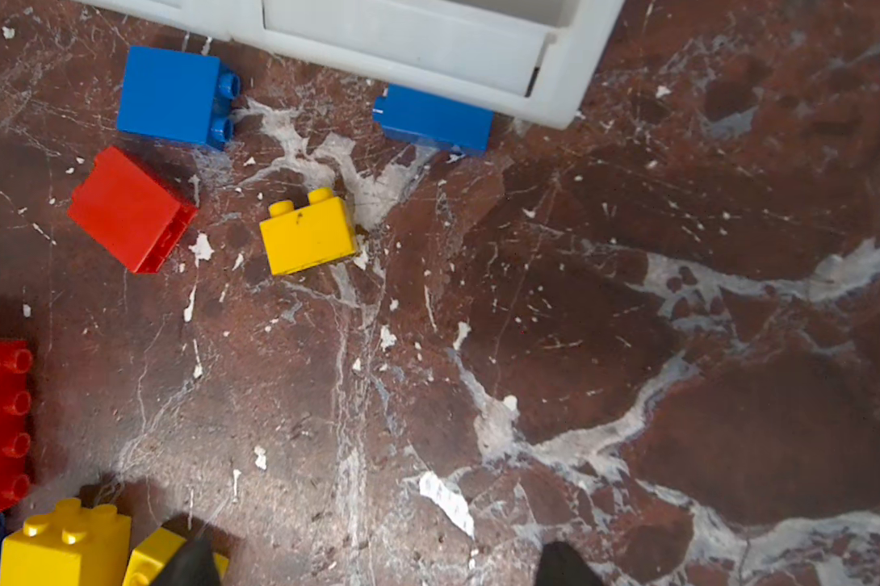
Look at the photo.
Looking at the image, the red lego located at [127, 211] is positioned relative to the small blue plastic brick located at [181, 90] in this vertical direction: down.
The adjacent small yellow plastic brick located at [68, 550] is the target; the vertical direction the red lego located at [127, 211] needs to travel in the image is down.
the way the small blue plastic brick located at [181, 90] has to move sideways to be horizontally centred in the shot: right.
